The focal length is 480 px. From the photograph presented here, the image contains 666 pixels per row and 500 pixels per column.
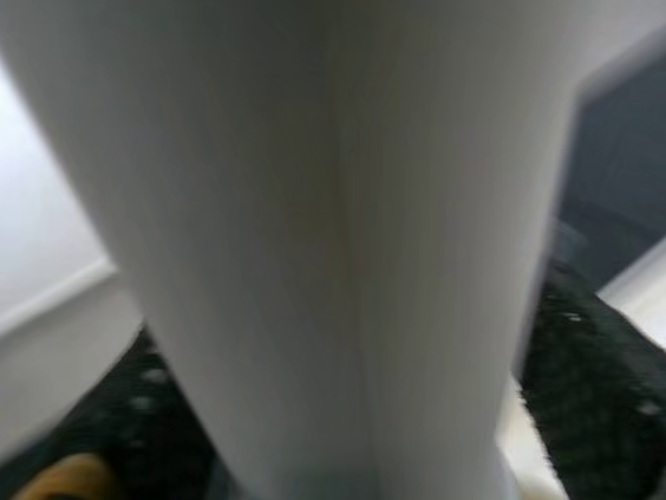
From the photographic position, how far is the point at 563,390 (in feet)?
0.23

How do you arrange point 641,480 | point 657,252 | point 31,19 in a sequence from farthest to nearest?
point 657,252 > point 641,480 > point 31,19

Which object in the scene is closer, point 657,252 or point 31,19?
point 31,19

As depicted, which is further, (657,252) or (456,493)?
(657,252)

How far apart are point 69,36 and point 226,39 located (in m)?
0.01

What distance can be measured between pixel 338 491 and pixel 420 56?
5.2 centimetres

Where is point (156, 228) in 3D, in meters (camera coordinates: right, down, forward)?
(-0.020, -0.002, 0.053)

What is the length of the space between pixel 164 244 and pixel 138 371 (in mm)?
21

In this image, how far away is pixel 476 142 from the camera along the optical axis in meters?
0.05

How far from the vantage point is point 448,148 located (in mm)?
48

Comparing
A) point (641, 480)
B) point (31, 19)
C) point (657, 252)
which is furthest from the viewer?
point (657, 252)

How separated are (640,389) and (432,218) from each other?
1.40 inches

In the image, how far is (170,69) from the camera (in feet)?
0.14

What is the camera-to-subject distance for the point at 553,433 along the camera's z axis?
74 mm

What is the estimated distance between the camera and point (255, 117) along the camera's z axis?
0.139 ft

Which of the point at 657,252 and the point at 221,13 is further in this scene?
the point at 657,252

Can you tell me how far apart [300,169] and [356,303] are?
0.02 meters

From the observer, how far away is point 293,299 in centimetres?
5.3

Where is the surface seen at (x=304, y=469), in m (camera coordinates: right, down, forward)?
(-0.004, 0.028, 0.060)

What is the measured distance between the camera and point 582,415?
0.222ft

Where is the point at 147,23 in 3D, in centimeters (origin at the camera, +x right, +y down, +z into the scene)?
(-1.6, -1.9, 4.1)

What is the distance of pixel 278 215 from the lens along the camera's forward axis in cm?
4.8

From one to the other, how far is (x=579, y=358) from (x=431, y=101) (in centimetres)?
4.5
